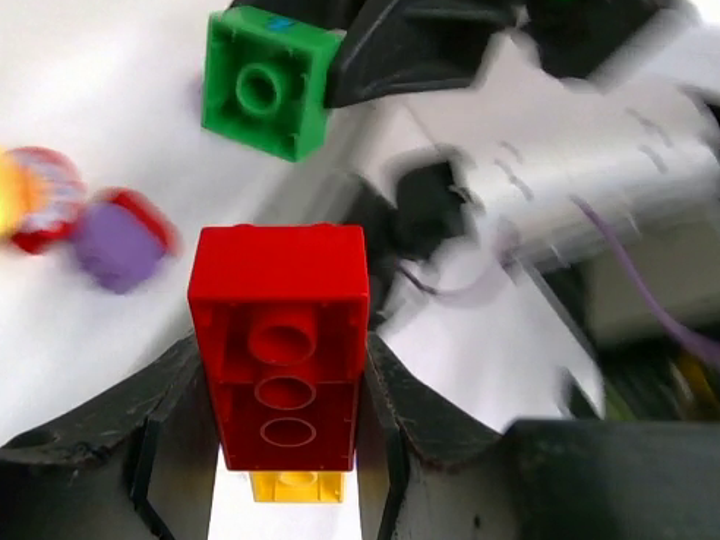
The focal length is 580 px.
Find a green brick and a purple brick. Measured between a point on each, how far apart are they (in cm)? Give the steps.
Green brick: at (268, 62), depth: about 14.8 cm
Purple brick: at (117, 252), depth: about 38.2 cm
Gap across the image: about 12.5 cm
Depth gap = 38.2 - 14.8 = 23.4 cm
Straight-line distance = sqrt(gap across the image^2 + depth gap^2) = sqrt(12.5^2 + 23.4^2) = 26.5 cm
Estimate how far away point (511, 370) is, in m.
0.780
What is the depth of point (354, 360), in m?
0.112
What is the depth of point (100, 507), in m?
0.063
